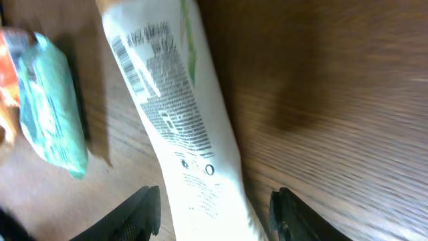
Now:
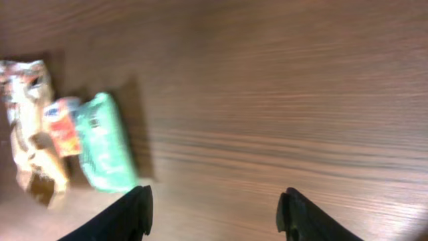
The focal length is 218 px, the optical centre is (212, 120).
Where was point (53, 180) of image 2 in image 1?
[1, 126]
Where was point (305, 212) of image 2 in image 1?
on the gripper
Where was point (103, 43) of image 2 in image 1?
out of view
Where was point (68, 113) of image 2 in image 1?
[9, 52]
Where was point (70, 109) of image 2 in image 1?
[11, 48]
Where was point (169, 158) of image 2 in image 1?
[125, 143]
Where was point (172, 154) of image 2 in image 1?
[129, 139]
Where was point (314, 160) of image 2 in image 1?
hidden
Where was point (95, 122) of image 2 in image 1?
[31, 73]
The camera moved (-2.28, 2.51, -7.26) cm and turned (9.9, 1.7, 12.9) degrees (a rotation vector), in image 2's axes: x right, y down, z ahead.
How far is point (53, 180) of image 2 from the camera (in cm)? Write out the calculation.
In image 1: (1, 126)
Lens distortion: small
Without the rotation = (1, 126) rotated by (-9.9, -1.7, -12.9) degrees = (-9, 216)
Parallax in x = -9 - 53 = -62 px
Pixels from centre = -9 - 212 = -221 px
Depth = (focal length * move right - pixels from centre * move ahead) / parallax = (218 * (-2.28) - (-221) * (-7.26)) / (-62) = (-497.04 - 1604.46) / (-62) = -2101.5 / (-62) = 33.9 cm
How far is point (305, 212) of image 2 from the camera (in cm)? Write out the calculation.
In image 1: it moves with the camera, so can't triangulate
Depth ≈ 7.0 cm
